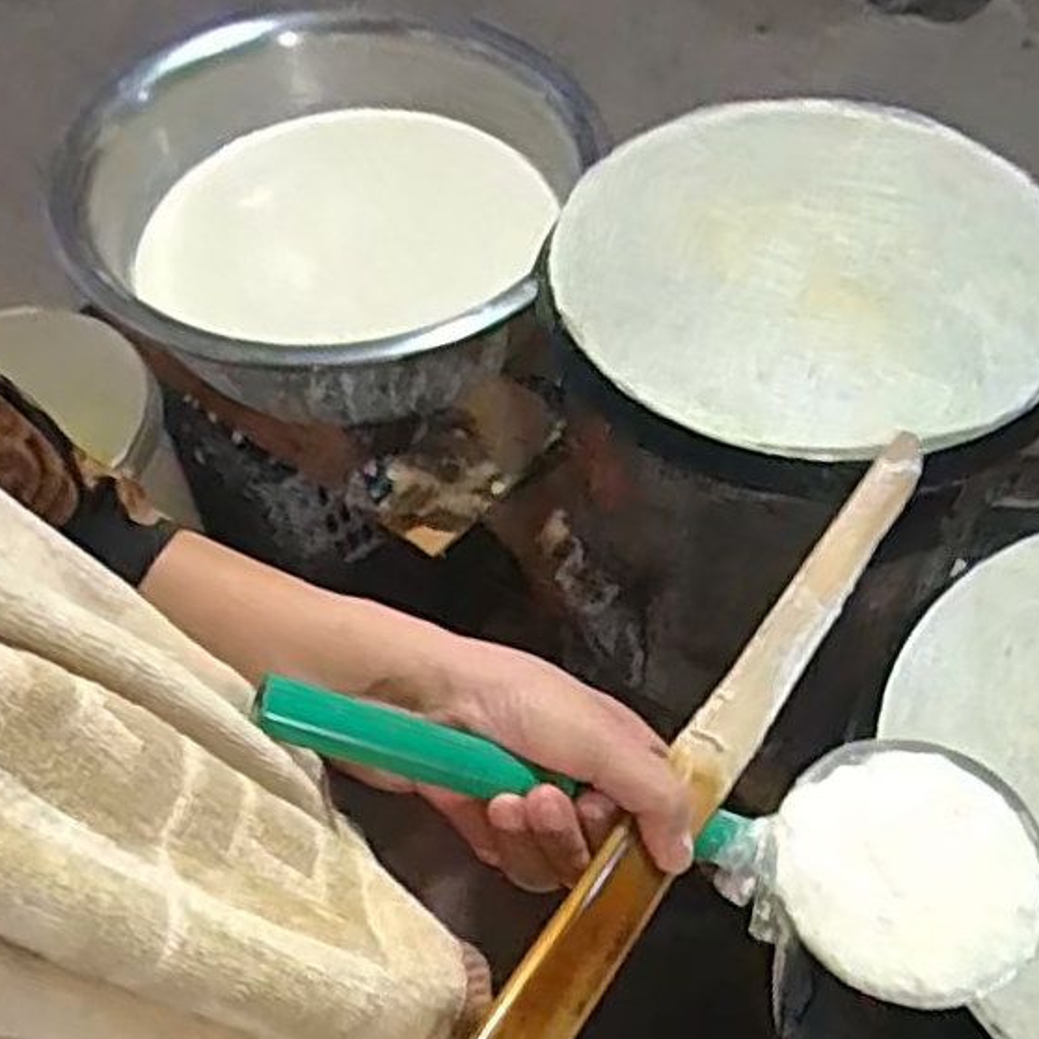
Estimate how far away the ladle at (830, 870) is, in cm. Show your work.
Edge pixels: (264, 681), (1038, 938)
Actual span ≈ 29.8 cm
Span in the image = √((1038 - 264)² + (938 - 681)²) = 816 px
Focal length ≈ 1100 px
Depth = focal length · actual span / span in the image = 1100 · 29.8 / 816 = 40.2 cm
